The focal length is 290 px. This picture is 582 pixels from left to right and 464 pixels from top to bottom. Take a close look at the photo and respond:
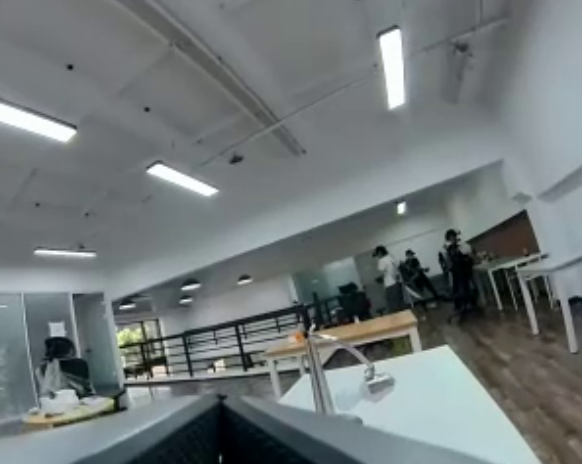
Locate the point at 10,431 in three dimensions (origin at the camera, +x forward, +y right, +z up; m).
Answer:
(2.526, -3.949, -2.967)

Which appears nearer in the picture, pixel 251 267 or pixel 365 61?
pixel 365 61

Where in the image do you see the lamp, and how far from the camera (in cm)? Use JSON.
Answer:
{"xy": [320, 382], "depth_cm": 59.2}

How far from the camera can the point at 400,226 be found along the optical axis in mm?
5629

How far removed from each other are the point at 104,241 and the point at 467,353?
7.07 metres

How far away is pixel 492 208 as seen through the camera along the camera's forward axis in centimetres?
489.2

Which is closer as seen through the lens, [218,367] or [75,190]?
[75,190]

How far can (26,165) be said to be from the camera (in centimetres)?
298.7

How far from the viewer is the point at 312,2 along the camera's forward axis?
230.4 cm

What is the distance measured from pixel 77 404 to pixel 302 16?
3.53 m

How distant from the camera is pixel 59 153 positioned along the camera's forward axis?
3.08m

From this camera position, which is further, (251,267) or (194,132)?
(251,267)

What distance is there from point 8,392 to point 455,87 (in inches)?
330.30

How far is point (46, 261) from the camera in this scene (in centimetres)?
464.6

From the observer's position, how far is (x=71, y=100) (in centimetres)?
245.8

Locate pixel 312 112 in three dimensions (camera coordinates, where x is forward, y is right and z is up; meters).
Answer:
(3.877, 0.319, 1.590)

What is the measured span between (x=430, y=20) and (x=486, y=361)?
3.42m

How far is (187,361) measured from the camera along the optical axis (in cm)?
488.1
